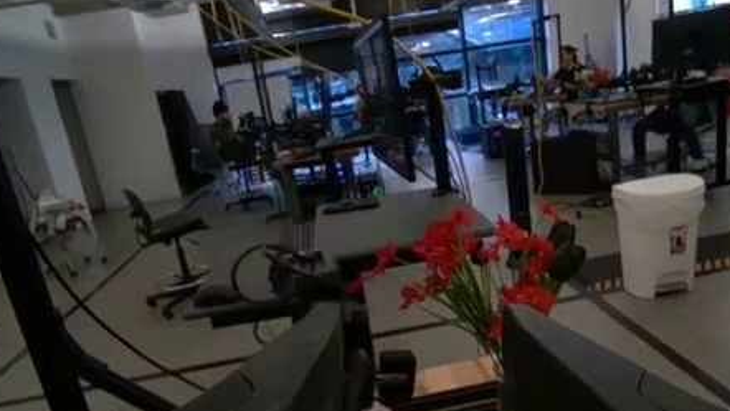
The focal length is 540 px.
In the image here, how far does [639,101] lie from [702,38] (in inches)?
27.15

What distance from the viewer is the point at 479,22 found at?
19.559ft

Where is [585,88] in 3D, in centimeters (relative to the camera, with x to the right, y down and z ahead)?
(221.3, -117.1, 535.9)

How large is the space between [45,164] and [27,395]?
356.6 centimetres

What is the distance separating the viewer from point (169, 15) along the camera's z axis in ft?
19.859

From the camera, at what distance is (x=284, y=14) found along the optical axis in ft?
19.558

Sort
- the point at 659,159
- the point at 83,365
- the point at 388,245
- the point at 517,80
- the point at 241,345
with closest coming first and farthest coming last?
the point at 83,365 < the point at 388,245 < the point at 241,345 < the point at 659,159 < the point at 517,80

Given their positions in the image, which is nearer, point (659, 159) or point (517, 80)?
point (659, 159)

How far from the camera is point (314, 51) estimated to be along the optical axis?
5.913 metres

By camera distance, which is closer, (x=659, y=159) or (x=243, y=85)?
(x=659, y=159)

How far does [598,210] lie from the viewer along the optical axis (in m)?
4.655

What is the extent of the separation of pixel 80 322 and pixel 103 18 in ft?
12.010

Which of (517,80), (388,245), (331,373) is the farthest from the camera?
(517,80)

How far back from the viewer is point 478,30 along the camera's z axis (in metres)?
5.971

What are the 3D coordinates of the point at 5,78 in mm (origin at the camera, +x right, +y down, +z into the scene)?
(-3635, -1283, 5524)

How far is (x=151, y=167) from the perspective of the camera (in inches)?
243.93

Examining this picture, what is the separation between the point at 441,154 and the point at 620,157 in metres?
4.018

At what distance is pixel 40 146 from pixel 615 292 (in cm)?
568.1

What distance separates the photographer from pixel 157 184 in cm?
622.8

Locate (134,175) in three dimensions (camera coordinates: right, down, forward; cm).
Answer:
(-263.9, -33.5, 620.5)

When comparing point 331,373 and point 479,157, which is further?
point 479,157

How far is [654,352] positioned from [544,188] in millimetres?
3085

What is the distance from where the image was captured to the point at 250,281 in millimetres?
1375
